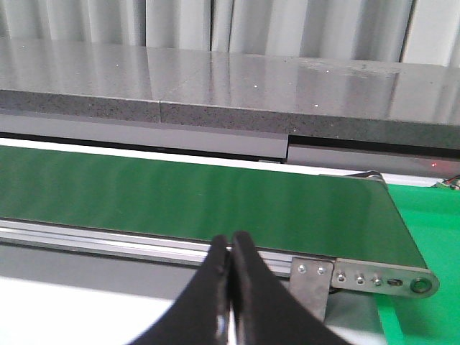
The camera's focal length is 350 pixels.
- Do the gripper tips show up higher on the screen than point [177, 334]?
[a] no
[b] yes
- b
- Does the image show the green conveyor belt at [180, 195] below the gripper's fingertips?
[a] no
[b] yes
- a
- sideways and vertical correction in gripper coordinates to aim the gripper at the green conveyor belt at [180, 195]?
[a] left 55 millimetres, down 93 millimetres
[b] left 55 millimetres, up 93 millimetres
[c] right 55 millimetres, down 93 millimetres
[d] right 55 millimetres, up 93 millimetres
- a
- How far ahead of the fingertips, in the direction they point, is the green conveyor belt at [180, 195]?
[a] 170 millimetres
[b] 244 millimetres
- b
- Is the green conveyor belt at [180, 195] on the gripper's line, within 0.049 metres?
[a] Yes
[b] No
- b
